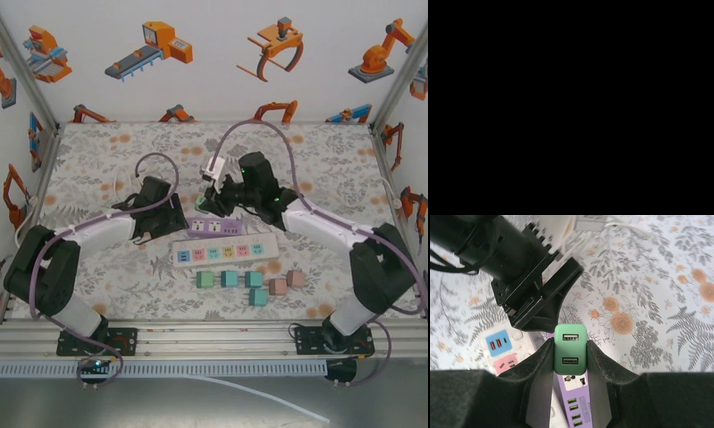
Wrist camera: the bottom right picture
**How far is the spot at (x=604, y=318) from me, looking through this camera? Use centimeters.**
32.5 centimeters.

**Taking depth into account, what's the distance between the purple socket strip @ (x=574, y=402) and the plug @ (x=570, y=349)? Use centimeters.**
15.4 centimeters.

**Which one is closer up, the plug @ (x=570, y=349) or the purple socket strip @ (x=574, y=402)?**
The plug.

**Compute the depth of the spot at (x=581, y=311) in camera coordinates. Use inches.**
12.9 inches.

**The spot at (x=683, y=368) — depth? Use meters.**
0.304 meters.

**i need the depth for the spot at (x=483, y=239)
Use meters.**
0.148 meters.

